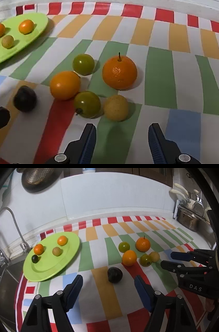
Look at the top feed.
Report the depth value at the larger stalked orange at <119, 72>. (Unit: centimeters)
17.5 cm.

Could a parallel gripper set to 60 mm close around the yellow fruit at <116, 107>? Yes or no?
Yes.

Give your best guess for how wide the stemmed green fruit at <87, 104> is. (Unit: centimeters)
2.8 cm.

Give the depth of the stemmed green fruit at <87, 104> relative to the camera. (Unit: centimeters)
15.3 cm.

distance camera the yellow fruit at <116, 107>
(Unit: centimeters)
15.1 cm.

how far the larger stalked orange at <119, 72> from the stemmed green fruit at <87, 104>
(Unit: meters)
0.050 m.

